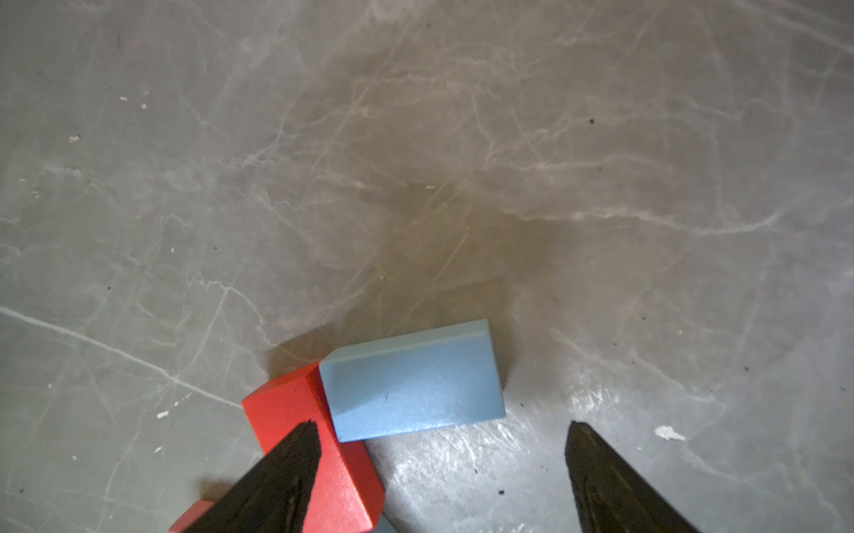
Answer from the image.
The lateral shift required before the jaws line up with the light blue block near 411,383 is 0.9 cm left.
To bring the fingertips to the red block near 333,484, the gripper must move 3.9 cm left, 2.8 cm down and 0.3 cm forward.
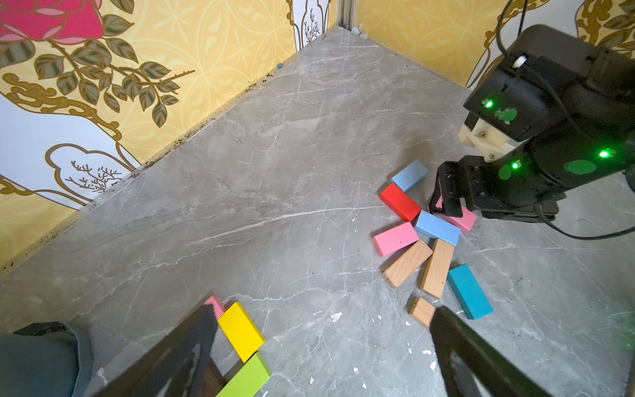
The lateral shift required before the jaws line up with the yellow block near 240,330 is 10.0 cm left.
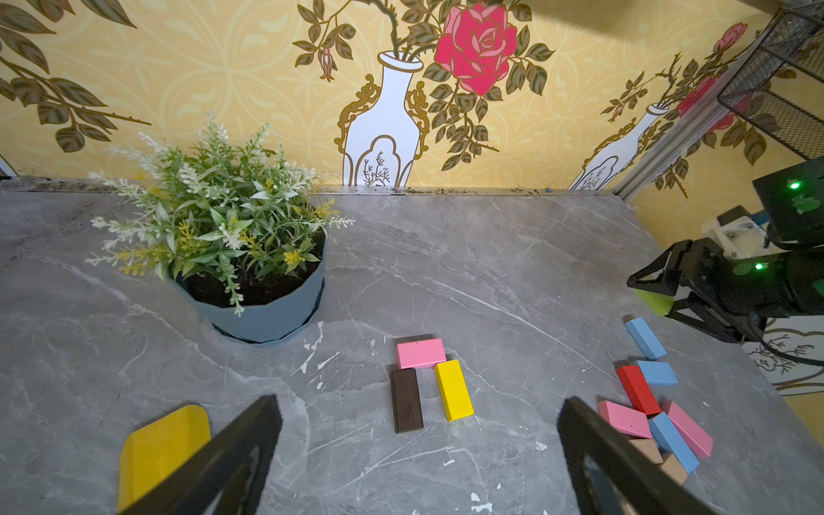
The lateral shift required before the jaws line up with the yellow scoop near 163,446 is 22.1 cm left.
